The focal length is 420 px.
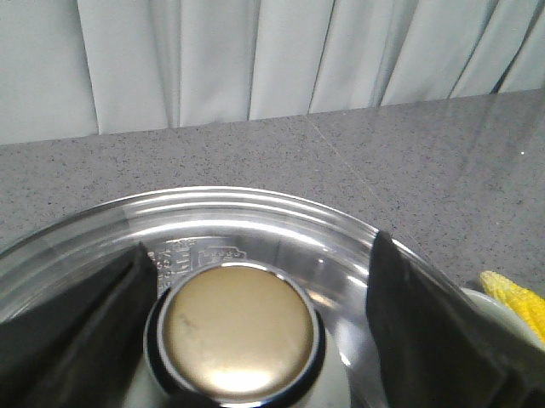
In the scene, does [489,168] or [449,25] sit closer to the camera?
[489,168]

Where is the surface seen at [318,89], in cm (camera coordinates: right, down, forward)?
(6.2, -13.3, 58.1)

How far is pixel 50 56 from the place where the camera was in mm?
416

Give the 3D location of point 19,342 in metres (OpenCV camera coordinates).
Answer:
(-0.040, 0.025, 0.067)

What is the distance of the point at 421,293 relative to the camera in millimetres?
89

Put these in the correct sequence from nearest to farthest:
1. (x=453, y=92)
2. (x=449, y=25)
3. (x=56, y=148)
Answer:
(x=56, y=148), (x=449, y=25), (x=453, y=92)

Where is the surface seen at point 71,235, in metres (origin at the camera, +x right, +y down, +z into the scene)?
(-0.093, 0.023, 0.194)

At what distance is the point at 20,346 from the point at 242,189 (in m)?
0.17

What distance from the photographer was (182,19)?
17.41 inches

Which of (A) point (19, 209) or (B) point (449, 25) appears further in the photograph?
(B) point (449, 25)

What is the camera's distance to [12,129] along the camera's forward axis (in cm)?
44.9

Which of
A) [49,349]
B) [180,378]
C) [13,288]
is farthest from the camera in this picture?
[13,288]

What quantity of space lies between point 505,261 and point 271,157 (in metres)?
0.27

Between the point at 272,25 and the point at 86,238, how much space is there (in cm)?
37.3

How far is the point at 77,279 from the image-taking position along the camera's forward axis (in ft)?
0.62

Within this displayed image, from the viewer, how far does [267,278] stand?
0.12 metres

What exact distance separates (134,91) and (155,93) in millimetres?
23

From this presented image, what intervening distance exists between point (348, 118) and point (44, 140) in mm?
392

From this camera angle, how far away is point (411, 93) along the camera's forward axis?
657mm

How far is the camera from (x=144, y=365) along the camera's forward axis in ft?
0.33

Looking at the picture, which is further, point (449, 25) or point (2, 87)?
point (449, 25)

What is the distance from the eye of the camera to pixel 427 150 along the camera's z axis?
56.4 centimetres

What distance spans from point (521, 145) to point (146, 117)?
1.707ft
